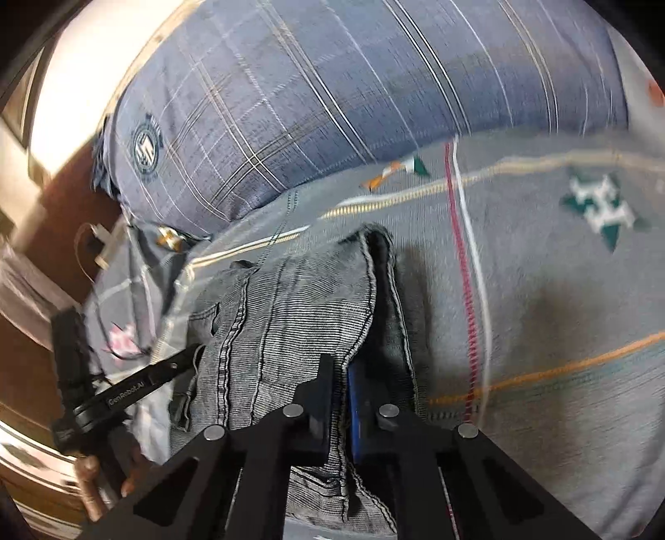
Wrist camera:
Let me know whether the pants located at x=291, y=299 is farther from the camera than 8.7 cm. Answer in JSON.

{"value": true}

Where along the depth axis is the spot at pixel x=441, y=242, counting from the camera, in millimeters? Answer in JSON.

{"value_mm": 195}

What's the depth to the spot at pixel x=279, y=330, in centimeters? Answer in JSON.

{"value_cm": 14.7}

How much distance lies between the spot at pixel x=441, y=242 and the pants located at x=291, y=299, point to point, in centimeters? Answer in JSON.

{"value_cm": 12.8}

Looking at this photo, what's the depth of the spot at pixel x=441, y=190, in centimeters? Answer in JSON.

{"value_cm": 22.5}

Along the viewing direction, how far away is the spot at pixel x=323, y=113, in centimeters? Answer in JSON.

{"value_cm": 30.4}

